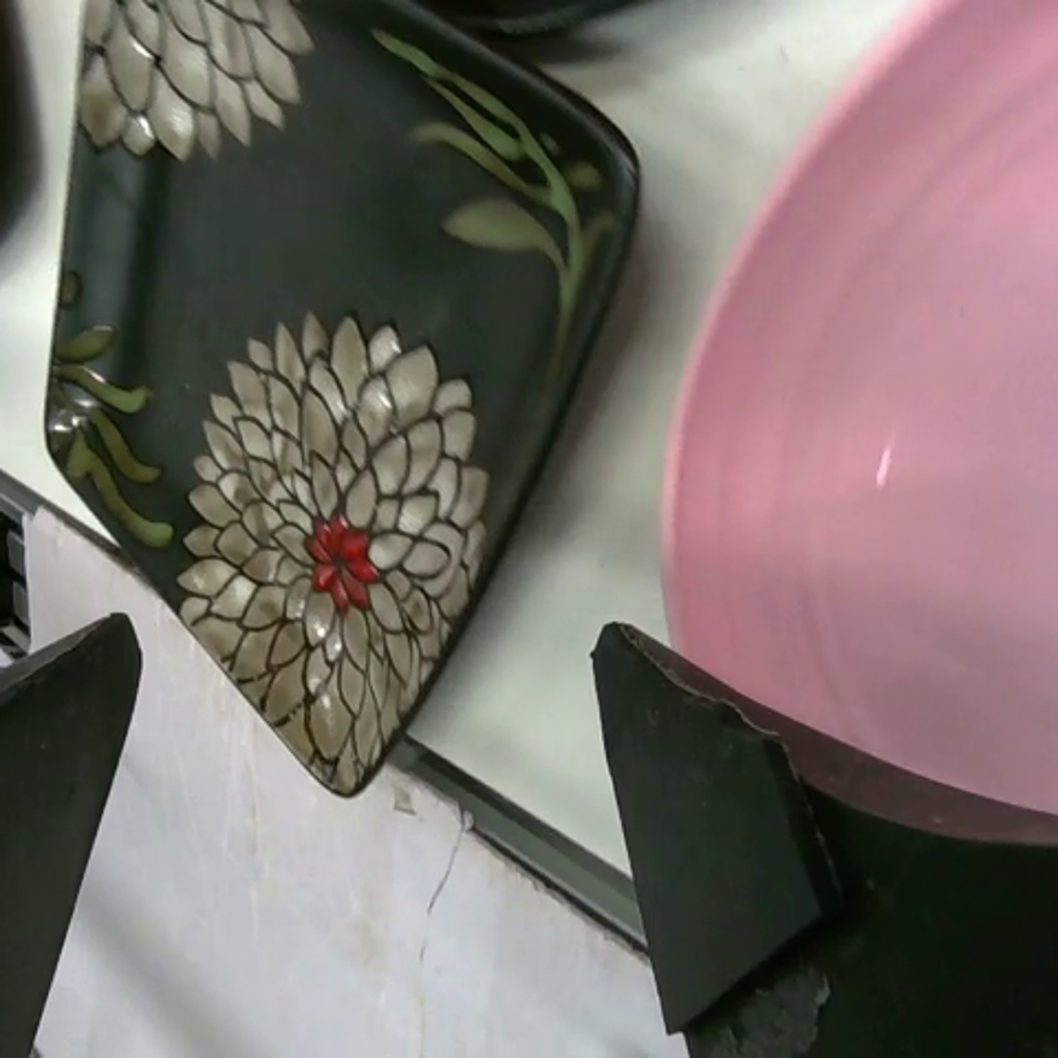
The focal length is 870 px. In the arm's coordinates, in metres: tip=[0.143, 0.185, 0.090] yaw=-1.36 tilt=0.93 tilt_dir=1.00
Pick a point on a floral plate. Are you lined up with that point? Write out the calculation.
Floral plate: at (338, 375)
Spot straight below the gripper: (594, 551)
Gap right in the picture ≈ -0.076 m
Gap up in the picture ≈ 0.035 m
Picture right, in the arm's axes = (cos(yaw), sin(yaw)) = (cos(-1.36), sin(-1.36)) = (0.209, -0.978)
Picture up, in the arm's axes = (-sin(yaw), cos(yaw)) = (0.978, 0.209)
Move = gap right × picture right + gap up × picture up = -0.076 × (0.209, -0.978) + 0.035 × (0.978, 0.209) = (0.018, 0.082) m
Goal = tip + move = (0.143, 0.185) + (0.018, 0.082) = (0.161, 0.267) m
Length of the move = √(0.018² + 0.082²) = 0.084 m
Lined up (within 0.02 m)? 0.084 ≥ 0.02, so no
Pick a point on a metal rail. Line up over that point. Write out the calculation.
Metal rail: at (512, 818)
Spot straight below the gripper: (594, 551)
Gap right in the picture ≈ -0.021 m
Gap up in the picture ≈ -0.083 m
Picture right, in the arm's axes = (cos(yaw), sin(yaw)) = (cos(-1.36), sin(-1.36)) = (0.209, -0.978)
Picture up, in the arm's axes = (-sin(yaw), cos(yaw)) = (0.978, 0.209)
Move = gap right × picture right + gap up × picture up = -0.021 × (0.209, -0.978) + (-0.083) × (0.978, 0.209) = (-0.086, 0.003) m
Goal = tip + move = (0.143, 0.185) + (-0.086, 0.003) = (0.057, 0.188) m
Length of the move = √((-0.086)² + 0.003²) = 0.086 m
Already lined up (within 0.02 m)? 0.086 ≥ 0.02, so no
